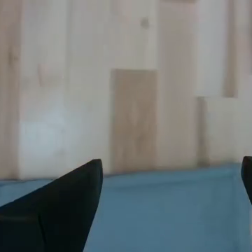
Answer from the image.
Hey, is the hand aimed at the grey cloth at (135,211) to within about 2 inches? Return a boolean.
false
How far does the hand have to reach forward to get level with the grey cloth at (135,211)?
Around 0.081 metres to go.
